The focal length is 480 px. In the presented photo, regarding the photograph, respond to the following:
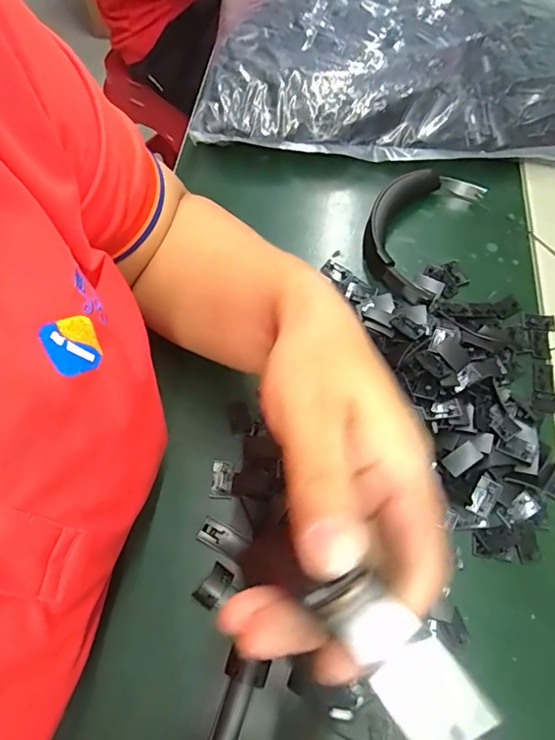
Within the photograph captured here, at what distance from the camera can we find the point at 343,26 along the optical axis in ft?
1.477

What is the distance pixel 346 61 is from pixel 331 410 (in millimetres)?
405

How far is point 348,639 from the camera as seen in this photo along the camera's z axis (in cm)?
13.8

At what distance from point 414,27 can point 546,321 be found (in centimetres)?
30.1

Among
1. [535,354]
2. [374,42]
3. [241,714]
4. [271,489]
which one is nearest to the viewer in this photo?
[241,714]

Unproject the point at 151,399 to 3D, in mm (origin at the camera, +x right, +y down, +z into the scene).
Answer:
(-66, 16, 256)

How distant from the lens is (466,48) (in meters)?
0.455

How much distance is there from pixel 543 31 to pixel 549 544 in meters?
0.492

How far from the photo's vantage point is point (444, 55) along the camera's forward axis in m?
0.454

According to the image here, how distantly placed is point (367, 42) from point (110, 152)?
12.82 inches

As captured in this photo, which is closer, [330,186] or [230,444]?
[230,444]

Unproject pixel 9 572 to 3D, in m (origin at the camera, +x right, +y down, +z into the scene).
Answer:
(-0.102, 0.077, 0.184)

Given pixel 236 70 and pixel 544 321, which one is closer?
pixel 544 321

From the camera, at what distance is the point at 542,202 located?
480 millimetres

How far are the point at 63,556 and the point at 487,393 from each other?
29.5 cm

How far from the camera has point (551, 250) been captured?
1.468ft

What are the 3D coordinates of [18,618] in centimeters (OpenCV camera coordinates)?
(-9.9, 9.5, 18.6)

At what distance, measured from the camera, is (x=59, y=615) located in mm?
200

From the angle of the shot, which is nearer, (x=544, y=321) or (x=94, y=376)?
(x=94, y=376)

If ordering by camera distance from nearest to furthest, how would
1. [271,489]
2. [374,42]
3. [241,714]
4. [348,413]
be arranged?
[348,413], [241,714], [271,489], [374,42]

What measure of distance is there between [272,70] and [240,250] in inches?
10.82

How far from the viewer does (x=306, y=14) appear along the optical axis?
1.493 feet

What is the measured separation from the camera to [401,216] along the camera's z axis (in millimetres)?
460
